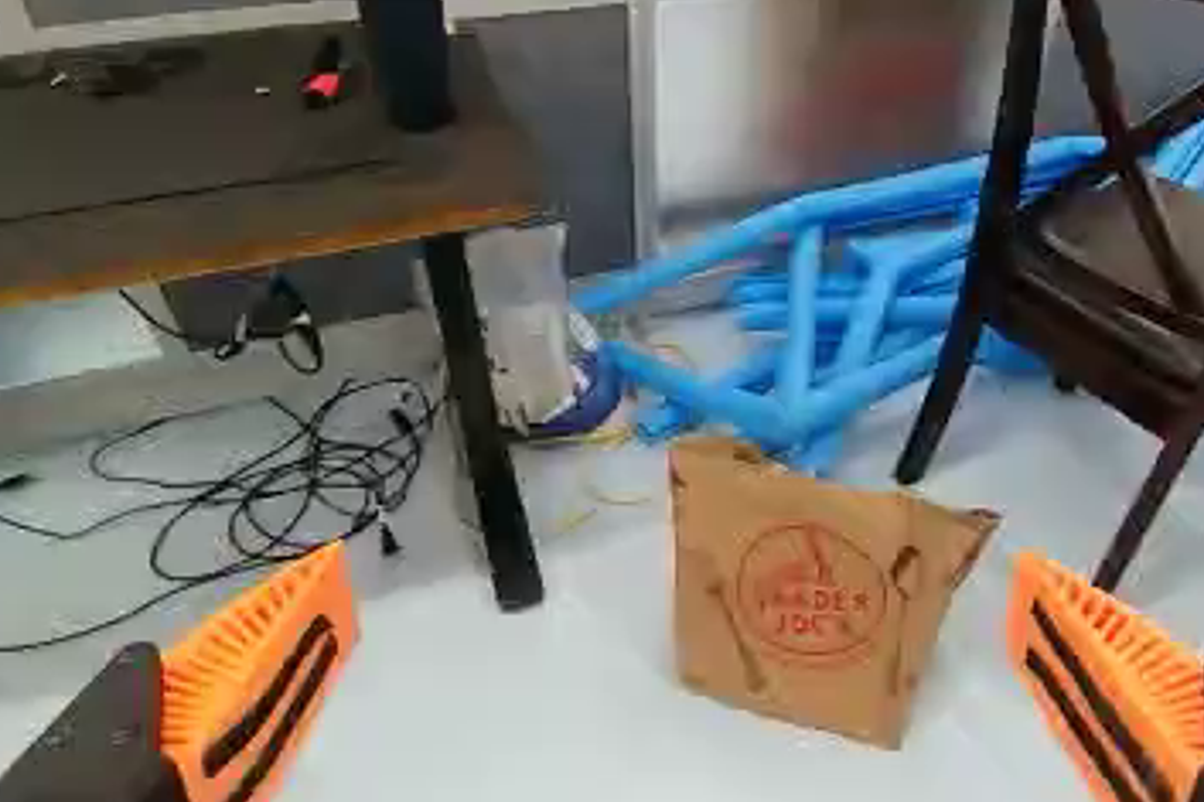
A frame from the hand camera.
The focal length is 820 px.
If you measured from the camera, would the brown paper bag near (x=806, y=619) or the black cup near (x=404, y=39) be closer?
the black cup
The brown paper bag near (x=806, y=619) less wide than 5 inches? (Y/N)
N
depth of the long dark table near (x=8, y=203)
29.2 inches
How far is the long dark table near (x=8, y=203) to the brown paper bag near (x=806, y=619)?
36.3 inches
